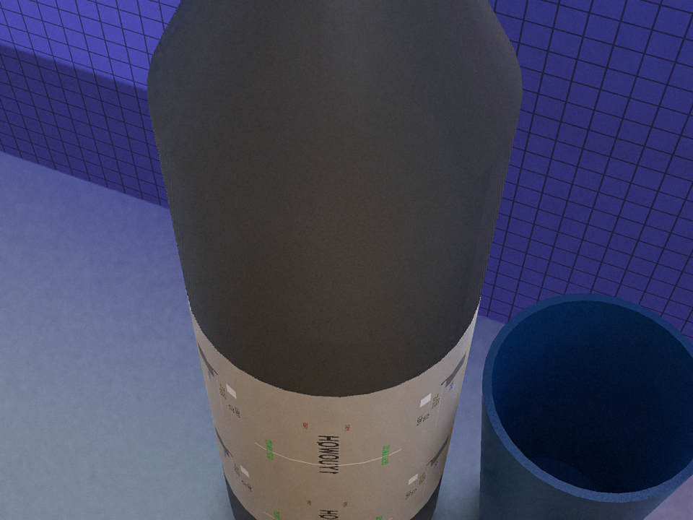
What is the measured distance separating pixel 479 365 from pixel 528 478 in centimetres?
14.1

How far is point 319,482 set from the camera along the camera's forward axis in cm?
33.0

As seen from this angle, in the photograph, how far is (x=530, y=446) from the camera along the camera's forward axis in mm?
432

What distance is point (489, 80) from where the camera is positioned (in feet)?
0.739

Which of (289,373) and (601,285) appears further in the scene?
(601,285)

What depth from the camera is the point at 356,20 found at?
20.0 centimetres

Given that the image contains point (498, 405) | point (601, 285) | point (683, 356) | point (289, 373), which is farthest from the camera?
point (601, 285)

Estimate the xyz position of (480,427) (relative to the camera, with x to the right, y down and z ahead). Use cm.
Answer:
(5.8, 7.3, 45.2)

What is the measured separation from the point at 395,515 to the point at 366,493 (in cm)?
3.2

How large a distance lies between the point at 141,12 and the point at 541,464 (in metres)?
0.357

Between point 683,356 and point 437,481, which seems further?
point 437,481

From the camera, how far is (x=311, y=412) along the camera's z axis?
291 millimetres

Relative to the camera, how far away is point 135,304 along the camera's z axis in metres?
0.486

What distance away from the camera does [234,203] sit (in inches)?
8.76

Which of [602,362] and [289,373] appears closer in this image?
[289,373]

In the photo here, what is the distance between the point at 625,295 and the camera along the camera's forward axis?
647 mm

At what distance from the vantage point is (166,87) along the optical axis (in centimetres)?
23.0

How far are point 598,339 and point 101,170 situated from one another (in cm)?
48.9

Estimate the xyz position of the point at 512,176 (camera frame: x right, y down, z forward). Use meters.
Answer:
(0.096, -0.048, 0.602)

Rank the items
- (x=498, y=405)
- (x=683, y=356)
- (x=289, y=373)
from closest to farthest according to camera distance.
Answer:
(x=289, y=373) < (x=683, y=356) < (x=498, y=405)

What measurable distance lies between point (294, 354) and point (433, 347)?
0.039m

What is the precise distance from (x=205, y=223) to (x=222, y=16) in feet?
0.164

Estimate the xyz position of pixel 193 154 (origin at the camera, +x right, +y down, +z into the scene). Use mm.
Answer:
(-33, -23, 225)
